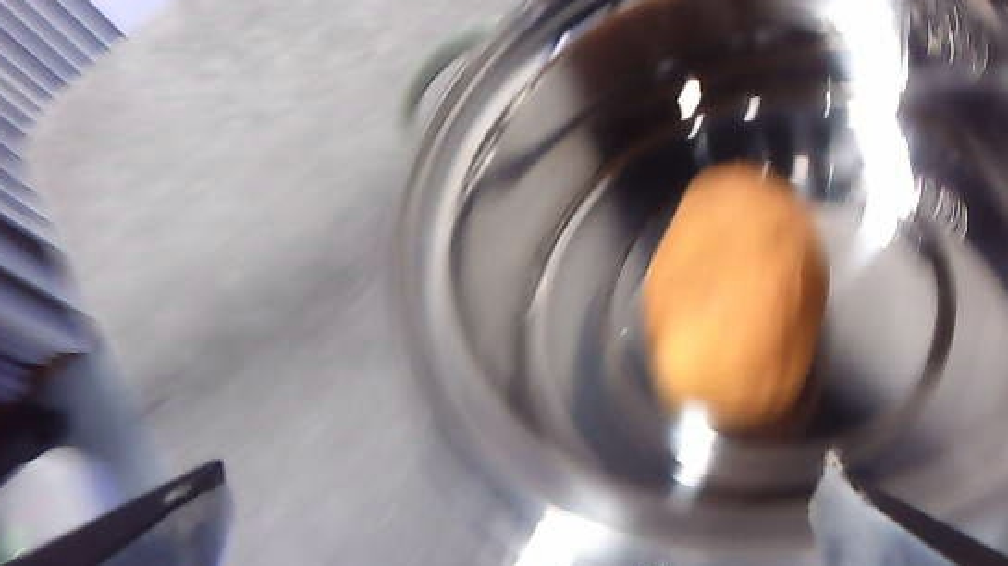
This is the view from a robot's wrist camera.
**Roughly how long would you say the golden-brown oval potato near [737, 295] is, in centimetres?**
About 8.7 cm

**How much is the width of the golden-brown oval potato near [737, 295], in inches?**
About 2.4 in

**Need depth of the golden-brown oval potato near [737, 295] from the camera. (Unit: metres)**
About 0.274 m

